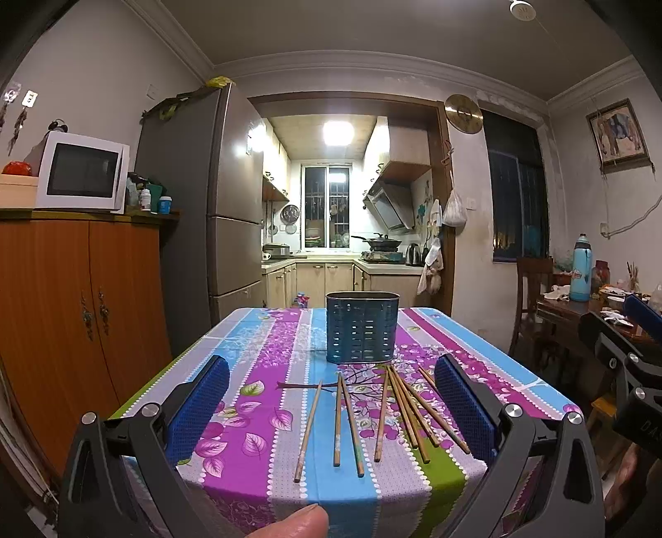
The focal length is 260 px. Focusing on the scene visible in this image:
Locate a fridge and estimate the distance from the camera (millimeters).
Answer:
(231, 207), 1107 millimeters

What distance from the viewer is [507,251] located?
1706mm

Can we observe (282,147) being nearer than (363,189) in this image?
Yes

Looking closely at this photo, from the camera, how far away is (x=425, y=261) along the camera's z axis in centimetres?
179.0

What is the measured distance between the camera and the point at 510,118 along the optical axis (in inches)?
61.86

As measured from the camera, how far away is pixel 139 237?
2.579ft

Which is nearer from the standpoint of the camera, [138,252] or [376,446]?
[376,446]

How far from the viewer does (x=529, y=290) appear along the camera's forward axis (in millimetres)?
1622

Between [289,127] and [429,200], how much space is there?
5.769ft

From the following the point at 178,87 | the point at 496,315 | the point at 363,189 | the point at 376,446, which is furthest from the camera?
the point at 363,189

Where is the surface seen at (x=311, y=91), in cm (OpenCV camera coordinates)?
(-13.4, -140.2, 149.0)

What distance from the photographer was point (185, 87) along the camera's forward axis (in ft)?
4.048

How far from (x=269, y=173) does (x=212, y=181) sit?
1.630 metres

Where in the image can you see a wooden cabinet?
(82, 298)

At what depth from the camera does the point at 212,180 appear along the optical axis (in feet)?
3.156

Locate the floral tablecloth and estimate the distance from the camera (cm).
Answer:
(265,364), 50.0 cm

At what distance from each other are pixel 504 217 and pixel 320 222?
2749 mm

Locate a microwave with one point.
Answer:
(82, 174)

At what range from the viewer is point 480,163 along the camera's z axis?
154.4cm

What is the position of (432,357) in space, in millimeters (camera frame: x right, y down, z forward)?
(231, 169, 522)

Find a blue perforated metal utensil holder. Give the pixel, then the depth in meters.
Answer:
(362, 327), 0.499 meters

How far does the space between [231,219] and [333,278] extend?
235.9cm
